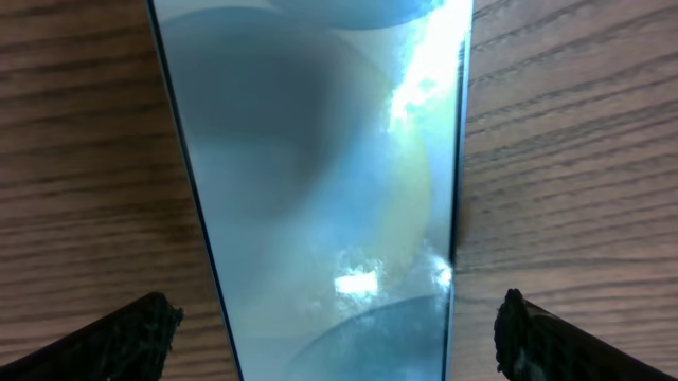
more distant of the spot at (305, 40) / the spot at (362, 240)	spot at (362, 240)
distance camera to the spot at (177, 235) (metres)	0.110
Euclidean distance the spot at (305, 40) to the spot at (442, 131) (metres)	0.042
